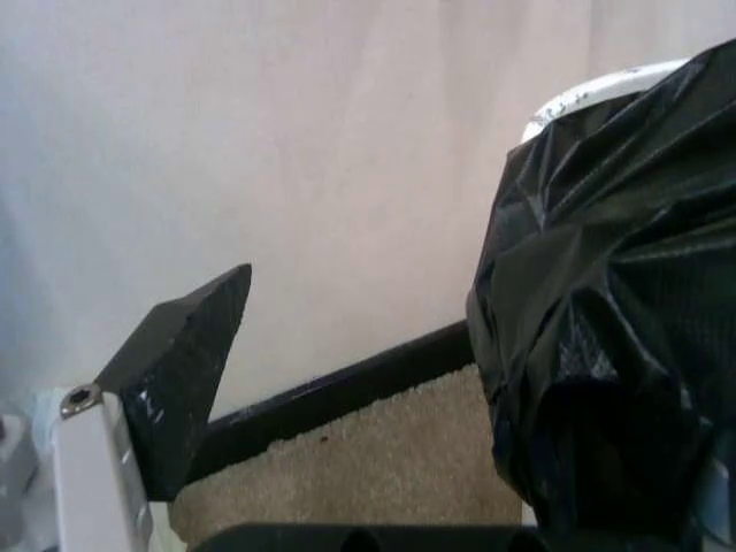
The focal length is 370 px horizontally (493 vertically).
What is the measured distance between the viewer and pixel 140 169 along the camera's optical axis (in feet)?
0.955

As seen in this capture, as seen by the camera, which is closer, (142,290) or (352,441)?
(142,290)

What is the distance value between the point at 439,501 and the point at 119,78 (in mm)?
387

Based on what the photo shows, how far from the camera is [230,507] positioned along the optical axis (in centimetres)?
39.2

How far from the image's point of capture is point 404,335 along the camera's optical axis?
441 millimetres

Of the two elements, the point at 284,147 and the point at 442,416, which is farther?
the point at 442,416

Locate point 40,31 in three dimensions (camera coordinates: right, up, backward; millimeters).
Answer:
(-213, 120, -242)

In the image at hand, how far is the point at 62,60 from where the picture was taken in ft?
0.823

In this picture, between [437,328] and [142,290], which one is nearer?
[142,290]

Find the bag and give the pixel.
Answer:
[608, 334]

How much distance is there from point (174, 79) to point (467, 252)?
0.307m

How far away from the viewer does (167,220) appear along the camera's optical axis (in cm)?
31.1

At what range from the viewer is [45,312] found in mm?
312

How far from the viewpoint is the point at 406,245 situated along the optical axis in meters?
0.391

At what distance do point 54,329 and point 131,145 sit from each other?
14.6 centimetres

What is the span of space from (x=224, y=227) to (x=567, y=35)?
0.345 meters

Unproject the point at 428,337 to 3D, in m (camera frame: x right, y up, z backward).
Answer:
(0.075, -0.055, -0.451)

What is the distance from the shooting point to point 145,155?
28.8 centimetres
